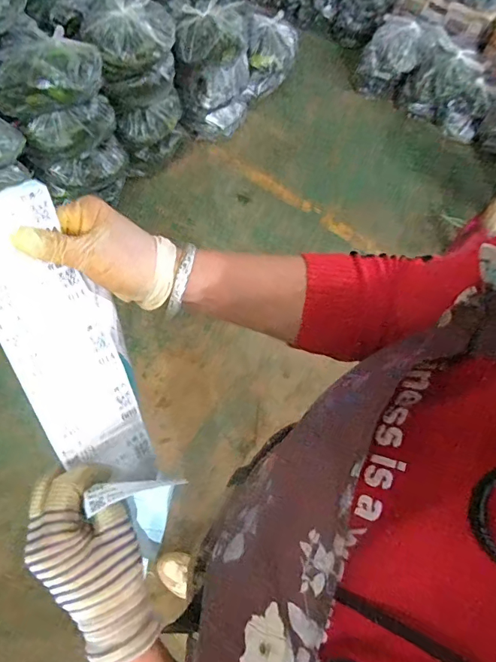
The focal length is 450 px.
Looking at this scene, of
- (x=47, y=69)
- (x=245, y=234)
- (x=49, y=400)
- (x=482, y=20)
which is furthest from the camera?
(x=482, y=20)

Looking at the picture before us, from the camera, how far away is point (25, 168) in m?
1.317

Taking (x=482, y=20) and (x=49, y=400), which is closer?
(x=49, y=400)

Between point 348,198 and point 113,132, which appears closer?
point 113,132

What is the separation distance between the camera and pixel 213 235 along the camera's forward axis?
5.908ft

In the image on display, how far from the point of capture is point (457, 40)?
6.586 feet

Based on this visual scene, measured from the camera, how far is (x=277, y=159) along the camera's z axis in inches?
79.12

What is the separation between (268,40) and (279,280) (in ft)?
5.981

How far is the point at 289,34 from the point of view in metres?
1.887

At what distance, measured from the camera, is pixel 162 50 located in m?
1.491

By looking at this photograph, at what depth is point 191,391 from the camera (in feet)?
4.804

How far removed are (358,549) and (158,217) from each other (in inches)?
68.04

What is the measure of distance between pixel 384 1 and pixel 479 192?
0.913 metres

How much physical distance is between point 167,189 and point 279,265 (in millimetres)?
1547

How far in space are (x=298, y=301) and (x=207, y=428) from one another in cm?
112.2

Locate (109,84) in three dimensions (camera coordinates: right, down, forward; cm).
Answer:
(-47.4, -79.0, 144.0)

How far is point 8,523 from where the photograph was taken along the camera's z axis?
1.137 metres

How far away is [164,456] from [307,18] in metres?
2.121

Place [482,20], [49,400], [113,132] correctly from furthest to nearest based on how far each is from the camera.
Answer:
[482,20] → [113,132] → [49,400]

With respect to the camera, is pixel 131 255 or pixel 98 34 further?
pixel 98 34

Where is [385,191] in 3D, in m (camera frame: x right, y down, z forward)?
(0.528, -0.574, 2.079)

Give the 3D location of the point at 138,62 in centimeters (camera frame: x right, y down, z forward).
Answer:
(-38.1, -86.2, 146.0)

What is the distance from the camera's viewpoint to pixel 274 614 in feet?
0.769
